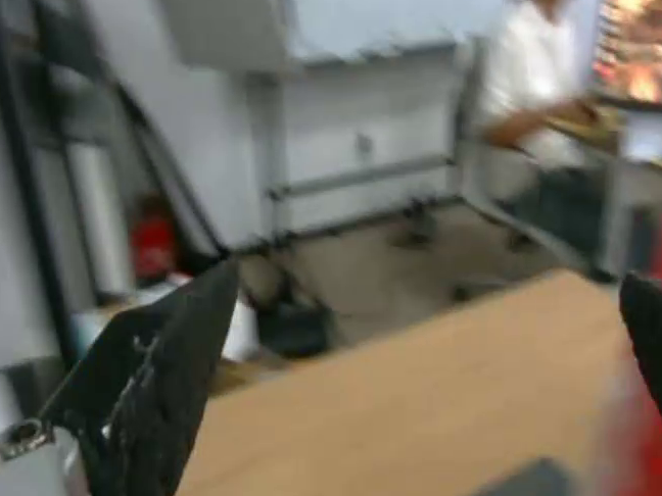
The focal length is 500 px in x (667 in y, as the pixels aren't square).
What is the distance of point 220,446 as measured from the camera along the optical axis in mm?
572

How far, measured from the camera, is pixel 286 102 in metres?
2.801

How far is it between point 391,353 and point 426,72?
2.620 meters

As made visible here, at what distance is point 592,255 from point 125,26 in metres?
2.148

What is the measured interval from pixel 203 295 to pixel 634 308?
0.100 meters

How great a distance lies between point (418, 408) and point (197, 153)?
2311mm

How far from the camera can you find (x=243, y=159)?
2.797 m

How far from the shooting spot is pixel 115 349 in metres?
0.095

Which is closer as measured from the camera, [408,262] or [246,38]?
[246,38]

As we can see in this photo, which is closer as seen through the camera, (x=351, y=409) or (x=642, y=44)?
(x=351, y=409)

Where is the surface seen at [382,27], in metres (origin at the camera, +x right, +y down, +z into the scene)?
(0.288, -0.894, 2.734)

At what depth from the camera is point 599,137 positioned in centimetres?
142.9

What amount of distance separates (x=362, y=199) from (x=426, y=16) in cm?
88.2

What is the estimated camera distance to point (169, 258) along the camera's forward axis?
8.193 feet

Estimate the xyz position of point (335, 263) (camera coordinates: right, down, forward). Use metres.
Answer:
(0.035, 0.068, 2.810)

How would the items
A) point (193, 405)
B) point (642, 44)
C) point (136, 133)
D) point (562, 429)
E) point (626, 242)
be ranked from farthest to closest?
point (136, 133), point (626, 242), point (642, 44), point (562, 429), point (193, 405)

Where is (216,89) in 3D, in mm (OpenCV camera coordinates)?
(-571, -602, 2655)

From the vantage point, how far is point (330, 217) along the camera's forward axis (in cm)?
308.2

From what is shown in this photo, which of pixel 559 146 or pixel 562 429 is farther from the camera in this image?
pixel 559 146

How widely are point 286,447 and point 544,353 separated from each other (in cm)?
36.2

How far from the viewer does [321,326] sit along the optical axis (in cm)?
212.1

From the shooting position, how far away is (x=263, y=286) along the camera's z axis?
250.2 cm

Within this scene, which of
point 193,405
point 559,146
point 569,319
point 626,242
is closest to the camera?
point 193,405
